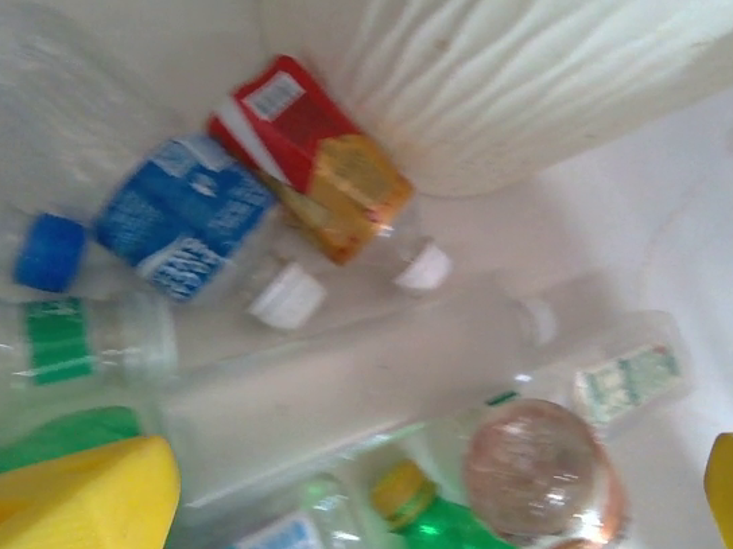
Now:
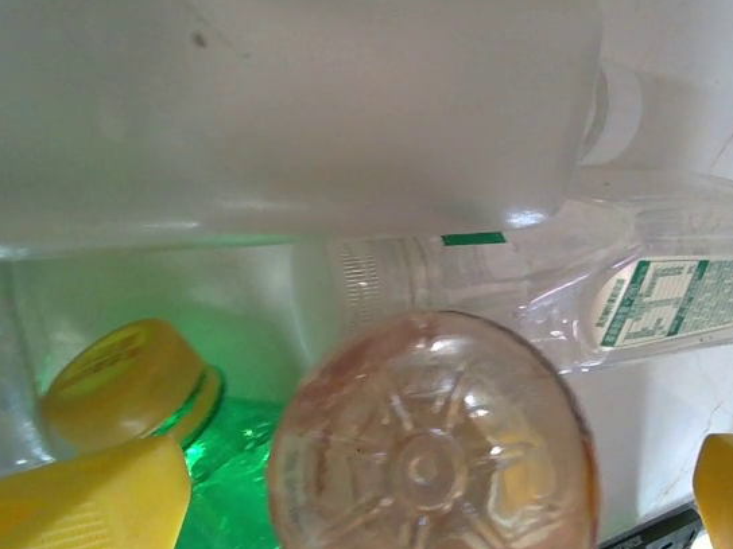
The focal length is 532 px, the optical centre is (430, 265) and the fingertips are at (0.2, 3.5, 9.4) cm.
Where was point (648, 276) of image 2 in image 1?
[595, 379]
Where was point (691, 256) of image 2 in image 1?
[612, 360]
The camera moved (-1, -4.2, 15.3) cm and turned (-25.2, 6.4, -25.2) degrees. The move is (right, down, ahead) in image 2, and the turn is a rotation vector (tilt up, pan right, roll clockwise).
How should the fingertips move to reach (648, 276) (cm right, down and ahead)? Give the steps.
Same point in image 1: (595, 379)
Lens distortion: small
Without the rotation = (595, 379) rotated by (25.2, -6.4, 25.2) degrees = (519, 193)
Disparity in x = 519 - 648 = -129 px
Pixels from centre = 519 - 430 = 89 px
Depth = (focal length * move right - pixels from centre * move ahead) / disparity = (532 * (-1) - 89 * 15.3) / (-129) = (-532 - 1361.7) / (-129) = -1893.7 / (-129) = 14.7 cm
Right of the camera = (x - centre x) * depth / focal length = (648 - 430) * 14.7 / 532 = 6.0 cm
Down from the camera = (y - centre y) * depth / focal length = (276 - 265) * 14.7 / 532 = 0.3 cm
Offset = (right, down, depth) - fingertips = (6.0, 0.3, 14.7) - (0.2, 3.5, 9.4) = (5.8, -3.2, 5.3) cm
Between the fingers? no
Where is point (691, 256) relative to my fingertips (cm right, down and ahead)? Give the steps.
Same point in image 1: (612, 360)
Lens distortion: small
Without the rotation = (612, 360) rotated by (25.2, -6.4, 25.2) degrees = (543, 184)
Disparity in x = 543 - 691 = -148 px
Pixels from centre = 543 - 430 = 113 px
Depth = (focal length * move right - pixels from centre * move ahead) / disparity = (532 * (-1) - 113 * 15.3) / (-148) = (-532 - 1728.9) / (-148) = -2260.9 / (-148) = 15.3 cm
Right of the camera = (x - centre x) * depth / focal length = (691 - 430) * 15.3 / 532 = 7.5 cm
Down from the camera = (y - centre y) * depth / focal length = (256 - 265) * 15.3 / 532 = -0.3 cm
Offset = (right, down, depth) - fingertips = (7.5, -0.3, 15.3) - (0.2, 3.5, 9.4) = (7.3, -3.8, 5.9) cm
Between the fingers? no
